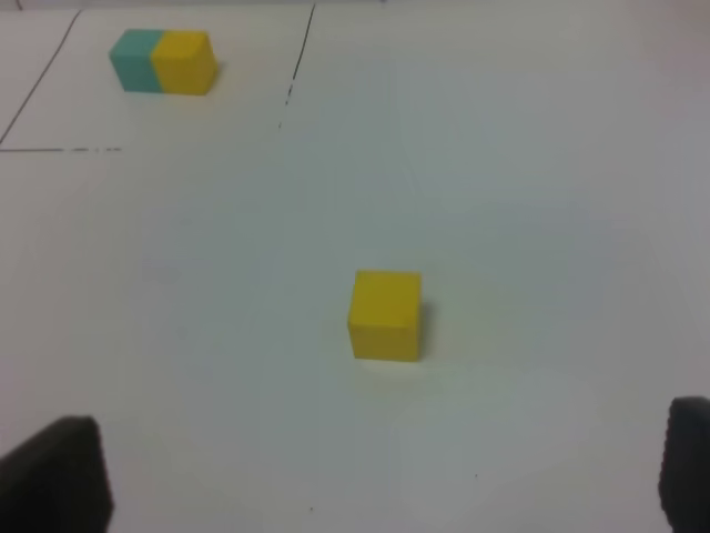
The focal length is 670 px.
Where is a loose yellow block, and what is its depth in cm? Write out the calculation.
Location: (385, 317)
Edge pixels: (383, 360), (387, 271)
Span in pixels = sqrt((387 - 383)^2 + (360 - 271)^2) = 89 px
True span: about 5.4 cm
Depth = focal length * true span / span in pixels = 670 * 5.4 / 89 = 40.7 cm
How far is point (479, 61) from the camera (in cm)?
59.1
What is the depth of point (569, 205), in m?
0.475
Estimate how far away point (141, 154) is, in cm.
55.3
